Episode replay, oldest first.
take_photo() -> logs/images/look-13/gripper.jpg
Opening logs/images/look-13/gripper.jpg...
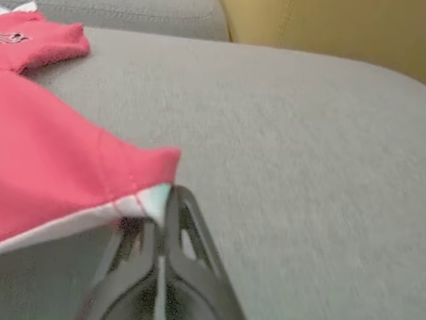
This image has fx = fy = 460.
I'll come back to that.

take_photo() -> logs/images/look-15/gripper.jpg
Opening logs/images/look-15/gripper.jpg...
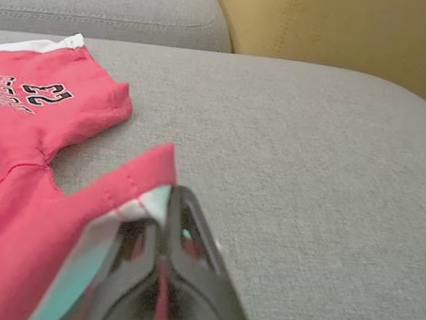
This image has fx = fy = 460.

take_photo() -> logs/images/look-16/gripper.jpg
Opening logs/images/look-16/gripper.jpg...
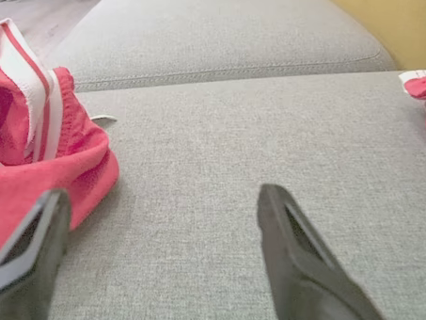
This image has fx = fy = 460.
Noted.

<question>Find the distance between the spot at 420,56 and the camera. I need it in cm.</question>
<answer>67.9 centimeters</answer>
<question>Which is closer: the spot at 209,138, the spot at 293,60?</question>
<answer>the spot at 209,138</answer>
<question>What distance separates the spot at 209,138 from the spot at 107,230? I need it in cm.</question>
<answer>11.8 centimeters</answer>
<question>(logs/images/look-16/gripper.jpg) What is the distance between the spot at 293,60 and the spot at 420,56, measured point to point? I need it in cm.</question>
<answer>17.7 centimeters</answer>
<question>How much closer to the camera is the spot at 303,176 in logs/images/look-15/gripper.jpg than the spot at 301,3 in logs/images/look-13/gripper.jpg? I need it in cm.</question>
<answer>23.5 centimeters</answer>
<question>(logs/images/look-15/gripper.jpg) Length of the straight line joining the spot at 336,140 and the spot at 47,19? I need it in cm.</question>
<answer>39.2 centimeters</answer>
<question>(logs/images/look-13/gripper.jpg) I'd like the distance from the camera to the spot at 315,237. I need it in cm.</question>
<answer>24.6 centimeters</answer>
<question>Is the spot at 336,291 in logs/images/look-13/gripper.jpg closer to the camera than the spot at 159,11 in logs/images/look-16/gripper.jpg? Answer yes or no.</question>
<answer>yes</answer>
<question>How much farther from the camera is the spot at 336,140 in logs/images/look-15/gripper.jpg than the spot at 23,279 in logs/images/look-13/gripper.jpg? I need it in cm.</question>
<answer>19.1 centimeters</answer>
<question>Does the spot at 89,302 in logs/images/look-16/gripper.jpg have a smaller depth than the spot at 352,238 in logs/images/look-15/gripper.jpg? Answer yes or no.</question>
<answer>yes</answer>
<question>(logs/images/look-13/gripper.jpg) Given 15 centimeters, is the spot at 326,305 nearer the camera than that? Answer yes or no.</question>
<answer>no</answer>
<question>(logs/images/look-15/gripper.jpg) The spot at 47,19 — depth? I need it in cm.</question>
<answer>56.5 centimeters</answer>
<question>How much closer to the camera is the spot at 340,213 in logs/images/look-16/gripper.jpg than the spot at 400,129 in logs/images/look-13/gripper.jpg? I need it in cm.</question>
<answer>9.8 centimeters</answer>
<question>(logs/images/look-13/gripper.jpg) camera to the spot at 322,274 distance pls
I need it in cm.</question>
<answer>22.8 centimeters</answer>
